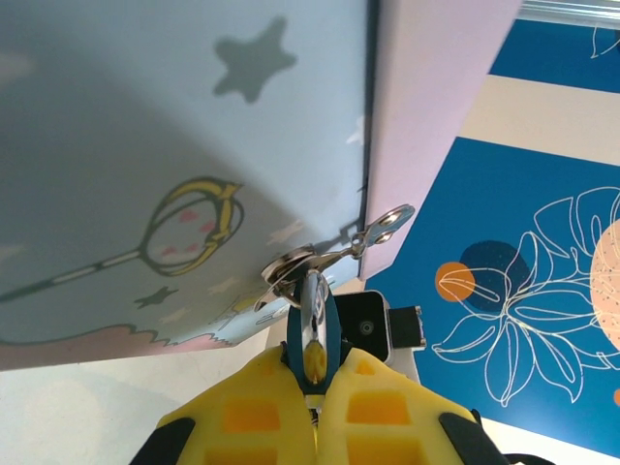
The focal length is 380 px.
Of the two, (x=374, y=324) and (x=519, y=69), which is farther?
(x=519, y=69)

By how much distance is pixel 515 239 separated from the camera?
58.4 cm

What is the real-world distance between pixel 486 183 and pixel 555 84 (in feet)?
0.623

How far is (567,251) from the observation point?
569 millimetres

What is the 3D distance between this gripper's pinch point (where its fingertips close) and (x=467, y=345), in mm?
561

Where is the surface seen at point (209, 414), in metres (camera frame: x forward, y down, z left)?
(0.065, 0.031, 0.017)

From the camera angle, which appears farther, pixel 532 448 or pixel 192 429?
pixel 532 448

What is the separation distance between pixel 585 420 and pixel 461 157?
1.399 feet

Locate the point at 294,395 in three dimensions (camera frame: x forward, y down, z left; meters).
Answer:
(0.071, 0.031, 0.003)

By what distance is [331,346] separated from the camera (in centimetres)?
7.8

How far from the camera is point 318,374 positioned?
7.5 centimetres

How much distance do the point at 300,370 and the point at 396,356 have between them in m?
0.160

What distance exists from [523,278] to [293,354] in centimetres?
59.8

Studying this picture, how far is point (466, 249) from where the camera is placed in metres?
0.595

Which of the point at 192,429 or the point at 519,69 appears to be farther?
the point at 519,69

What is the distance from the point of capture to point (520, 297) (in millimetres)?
574

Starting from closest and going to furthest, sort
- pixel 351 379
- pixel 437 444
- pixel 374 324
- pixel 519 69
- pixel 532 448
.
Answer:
pixel 437 444, pixel 351 379, pixel 374 324, pixel 532 448, pixel 519 69

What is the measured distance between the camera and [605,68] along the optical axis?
0.585 metres

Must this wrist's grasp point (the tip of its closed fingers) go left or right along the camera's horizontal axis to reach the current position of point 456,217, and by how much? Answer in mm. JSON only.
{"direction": "right", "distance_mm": 230}

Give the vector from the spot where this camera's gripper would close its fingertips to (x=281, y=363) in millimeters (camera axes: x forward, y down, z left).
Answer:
(-10, -6, 8)

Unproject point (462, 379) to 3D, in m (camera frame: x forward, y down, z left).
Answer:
(0.578, 0.225, -0.232)

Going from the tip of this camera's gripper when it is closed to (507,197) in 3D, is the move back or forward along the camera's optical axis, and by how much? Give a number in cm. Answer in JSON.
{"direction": "forward", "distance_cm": 49.8}

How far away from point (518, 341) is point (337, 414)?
606 mm

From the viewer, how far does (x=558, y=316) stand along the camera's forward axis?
1.846 ft

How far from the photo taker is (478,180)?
0.602 meters

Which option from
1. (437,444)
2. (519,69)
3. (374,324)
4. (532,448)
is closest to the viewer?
(437,444)

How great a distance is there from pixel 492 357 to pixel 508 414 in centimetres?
8.3
